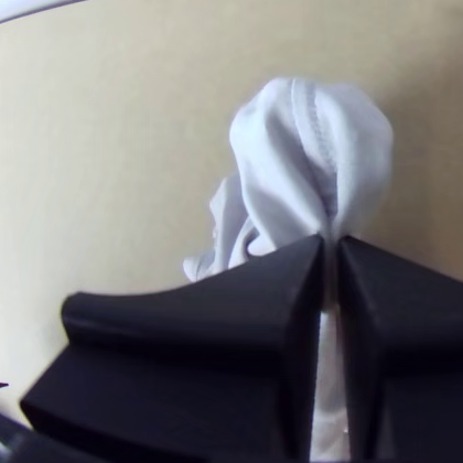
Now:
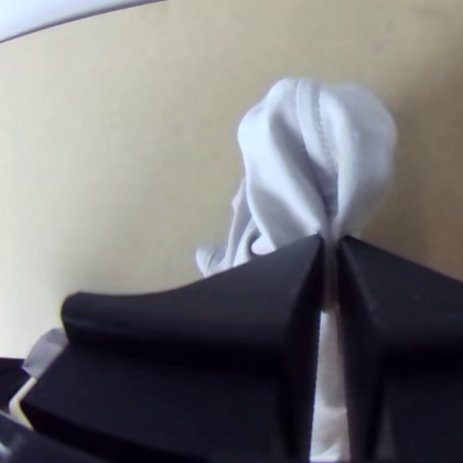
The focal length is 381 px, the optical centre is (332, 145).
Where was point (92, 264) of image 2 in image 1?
[86, 262]
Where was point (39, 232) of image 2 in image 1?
[31, 226]
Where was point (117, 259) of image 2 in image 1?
[113, 259]
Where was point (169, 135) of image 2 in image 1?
[171, 129]
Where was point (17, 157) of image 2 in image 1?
[10, 146]
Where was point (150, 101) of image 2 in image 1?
[152, 93]
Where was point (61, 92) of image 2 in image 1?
[57, 79]
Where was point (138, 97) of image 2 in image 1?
[139, 87]
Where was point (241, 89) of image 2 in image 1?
[251, 84]
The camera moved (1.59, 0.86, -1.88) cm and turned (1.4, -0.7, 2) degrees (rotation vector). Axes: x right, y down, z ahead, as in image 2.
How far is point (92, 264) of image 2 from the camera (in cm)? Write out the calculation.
Same point in image 1: (86, 262)
Lens distortion: too large to triangulate
Depth: about 33.1 cm
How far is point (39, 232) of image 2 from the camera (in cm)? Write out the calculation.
Same point in image 1: (31, 226)
Lens distortion: too large to triangulate
Depth: about 35.0 cm
